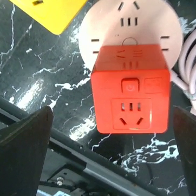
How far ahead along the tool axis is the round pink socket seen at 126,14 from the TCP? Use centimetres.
8.7 centimetres.
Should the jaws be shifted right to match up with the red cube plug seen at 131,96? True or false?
True.
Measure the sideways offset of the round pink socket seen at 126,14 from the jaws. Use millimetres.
Right 13 millimetres.
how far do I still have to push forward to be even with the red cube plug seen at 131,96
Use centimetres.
1.3 centimetres.
